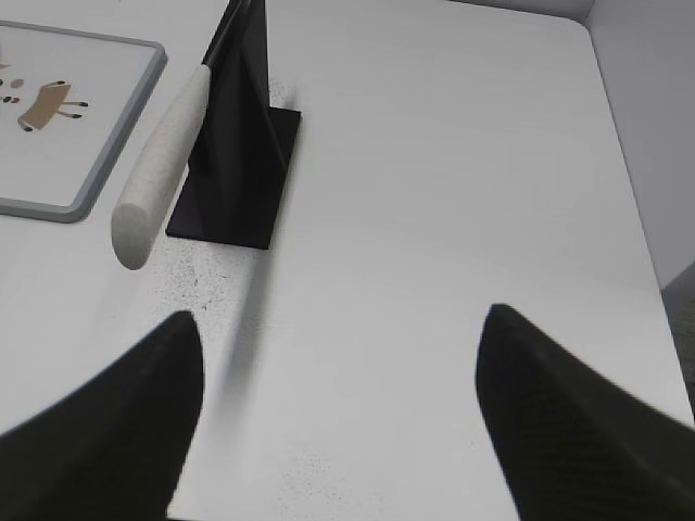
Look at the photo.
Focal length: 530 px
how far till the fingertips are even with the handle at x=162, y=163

About 15.1 cm, forward only.

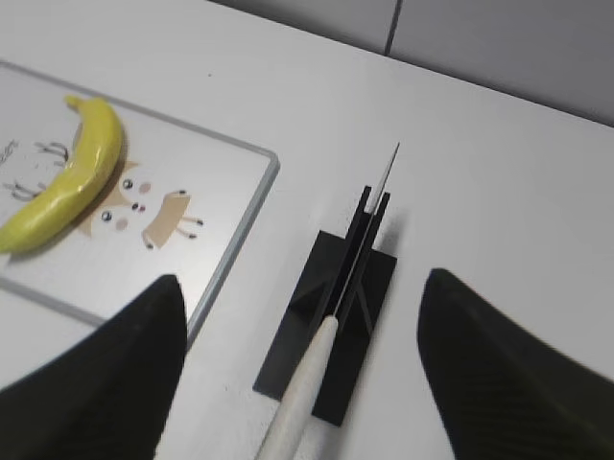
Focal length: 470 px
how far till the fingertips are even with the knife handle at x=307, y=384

About 9.9 cm, forward only.

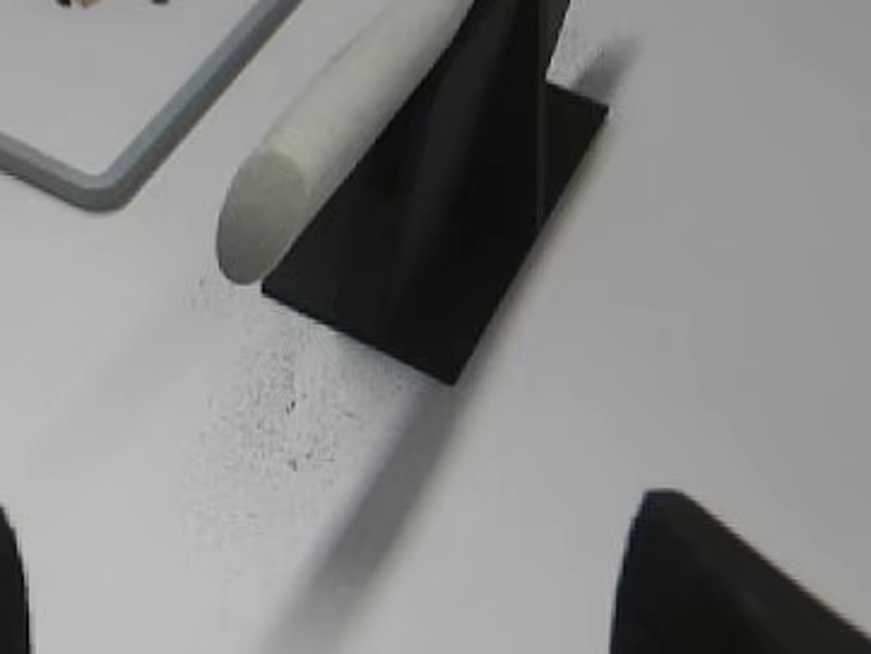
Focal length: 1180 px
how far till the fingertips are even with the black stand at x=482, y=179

About 32.1 cm, forward only.

